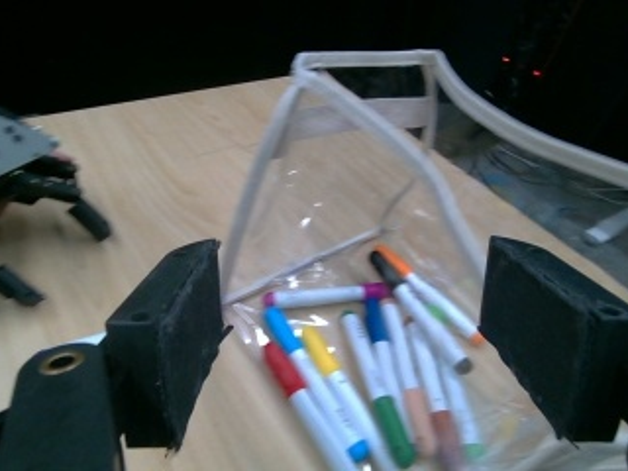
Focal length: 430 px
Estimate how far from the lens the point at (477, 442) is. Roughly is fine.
approx. 31 cm
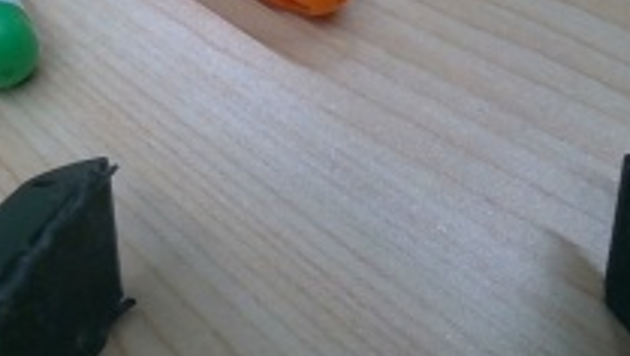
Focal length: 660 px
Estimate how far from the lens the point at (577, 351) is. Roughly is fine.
approx. 10 cm
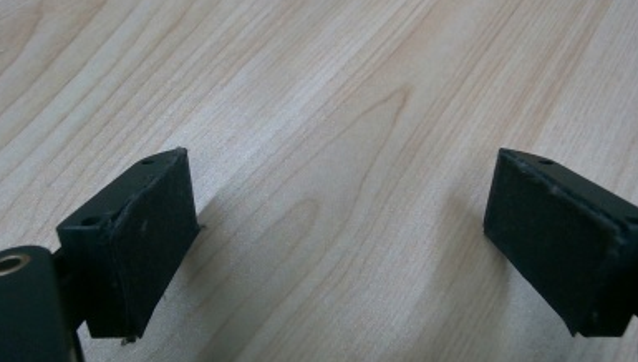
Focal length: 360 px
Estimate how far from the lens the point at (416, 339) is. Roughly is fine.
approx. 9 cm
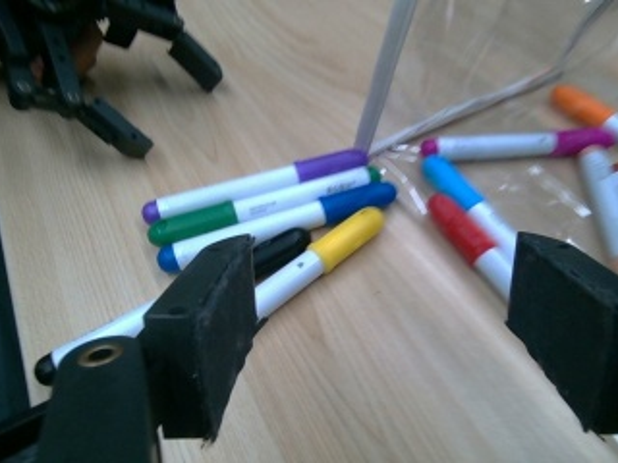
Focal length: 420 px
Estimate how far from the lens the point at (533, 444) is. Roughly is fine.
approx. 17 cm
